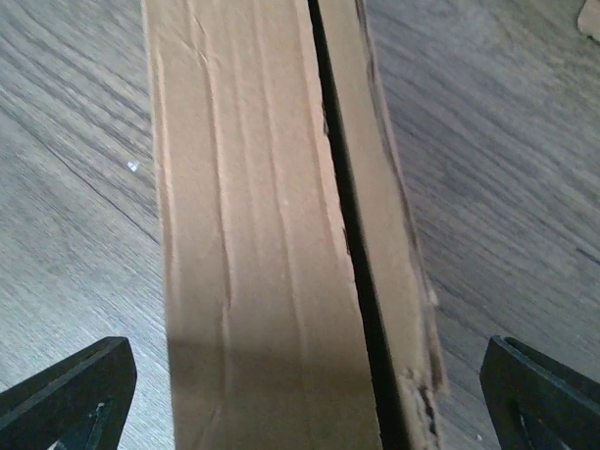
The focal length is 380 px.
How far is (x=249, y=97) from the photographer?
0.10 m

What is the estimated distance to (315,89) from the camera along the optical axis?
0.322ft

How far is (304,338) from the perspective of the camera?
86 mm

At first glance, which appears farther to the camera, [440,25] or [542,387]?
[440,25]

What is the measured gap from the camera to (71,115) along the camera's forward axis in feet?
0.68

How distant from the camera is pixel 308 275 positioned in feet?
0.29

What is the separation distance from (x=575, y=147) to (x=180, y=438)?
0.718 ft

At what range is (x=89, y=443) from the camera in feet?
0.26

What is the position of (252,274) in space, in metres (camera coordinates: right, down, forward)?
(-0.011, 0.011, 0.089)

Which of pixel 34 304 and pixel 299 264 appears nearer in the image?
pixel 299 264

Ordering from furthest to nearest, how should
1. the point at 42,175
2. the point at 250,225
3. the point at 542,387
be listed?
the point at 42,175, the point at 250,225, the point at 542,387

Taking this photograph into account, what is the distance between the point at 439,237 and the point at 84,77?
21.0 cm

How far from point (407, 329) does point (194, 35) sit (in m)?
0.09

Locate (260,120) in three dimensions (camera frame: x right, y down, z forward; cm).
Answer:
(-1.0, -2.7, 9.7)

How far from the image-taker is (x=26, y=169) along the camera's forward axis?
204mm

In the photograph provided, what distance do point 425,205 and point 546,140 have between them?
7.3cm

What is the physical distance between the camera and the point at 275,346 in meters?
0.09

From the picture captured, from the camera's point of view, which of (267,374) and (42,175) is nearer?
(267,374)

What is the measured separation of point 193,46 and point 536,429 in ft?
0.40

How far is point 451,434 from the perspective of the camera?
0.17 m

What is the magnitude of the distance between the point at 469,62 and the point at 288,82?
15.1 centimetres

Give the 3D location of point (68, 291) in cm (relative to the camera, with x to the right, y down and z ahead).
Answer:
(-11.7, 3.4, 19.2)

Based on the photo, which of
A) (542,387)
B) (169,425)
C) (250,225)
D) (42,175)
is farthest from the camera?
(42,175)
